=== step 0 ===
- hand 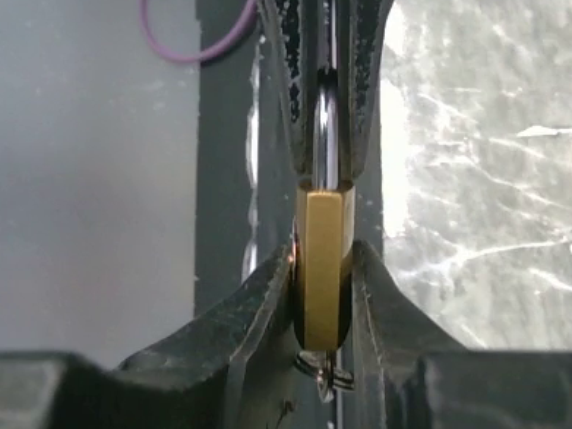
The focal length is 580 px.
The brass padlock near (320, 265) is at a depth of 11.4cm.
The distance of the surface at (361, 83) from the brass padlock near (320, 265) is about 3.6cm.
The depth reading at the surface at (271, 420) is 9.2cm.
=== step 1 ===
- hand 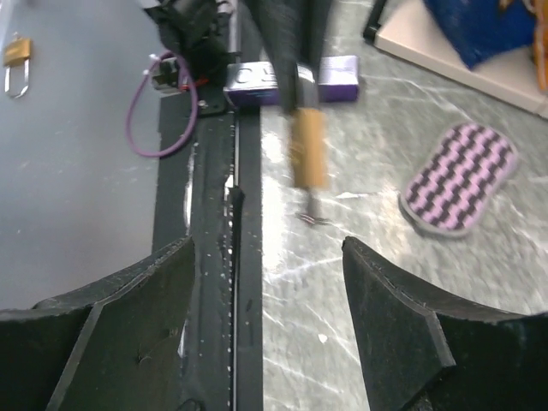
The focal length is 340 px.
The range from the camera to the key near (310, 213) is 44.1cm.
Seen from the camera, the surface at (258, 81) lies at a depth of 47.6cm.
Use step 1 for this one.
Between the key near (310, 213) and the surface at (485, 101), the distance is 27.5cm.
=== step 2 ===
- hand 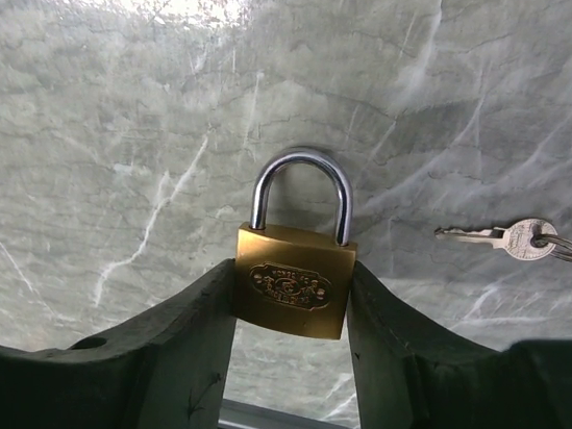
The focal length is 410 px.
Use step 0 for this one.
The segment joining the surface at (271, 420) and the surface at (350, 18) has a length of 7.0cm.
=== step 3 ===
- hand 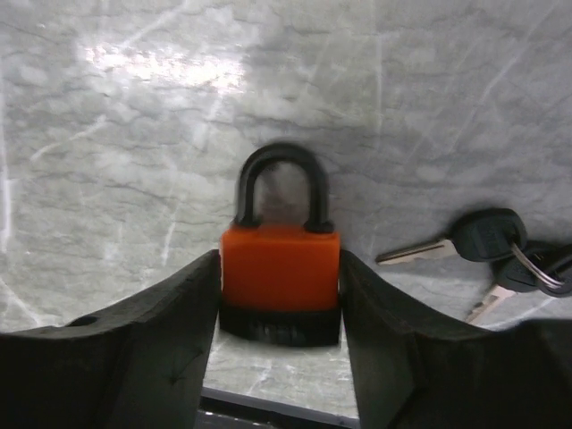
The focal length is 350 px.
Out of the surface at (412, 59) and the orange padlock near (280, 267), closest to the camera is the surface at (412, 59).
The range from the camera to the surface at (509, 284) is 13.8cm.
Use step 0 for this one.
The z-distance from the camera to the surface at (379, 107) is 44.3cm.
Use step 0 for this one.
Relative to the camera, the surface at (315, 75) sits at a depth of 11.0cm.
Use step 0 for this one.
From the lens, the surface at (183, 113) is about 50.8cm away.
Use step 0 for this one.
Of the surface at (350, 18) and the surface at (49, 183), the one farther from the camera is the surface at (49, 183).
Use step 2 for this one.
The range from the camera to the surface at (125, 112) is 12.5cm.
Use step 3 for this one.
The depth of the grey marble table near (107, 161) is 13.9cm.
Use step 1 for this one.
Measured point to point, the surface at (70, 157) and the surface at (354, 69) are 46.9cm apart.
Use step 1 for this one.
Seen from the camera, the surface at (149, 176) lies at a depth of 50.7cm.
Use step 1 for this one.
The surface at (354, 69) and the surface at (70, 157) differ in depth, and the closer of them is the surface at (354, 69).
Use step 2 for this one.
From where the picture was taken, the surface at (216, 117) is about 11.9cm away.
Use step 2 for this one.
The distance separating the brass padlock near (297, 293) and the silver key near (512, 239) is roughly 7.0cm.
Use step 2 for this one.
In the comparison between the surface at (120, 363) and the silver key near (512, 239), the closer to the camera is the surface at (120, 363).
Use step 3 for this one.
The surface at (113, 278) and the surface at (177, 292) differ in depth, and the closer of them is the surface at (177, 292).
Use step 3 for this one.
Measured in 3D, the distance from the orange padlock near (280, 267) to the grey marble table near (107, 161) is 8.1cm.
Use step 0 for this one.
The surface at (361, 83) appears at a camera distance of 11.0cm.
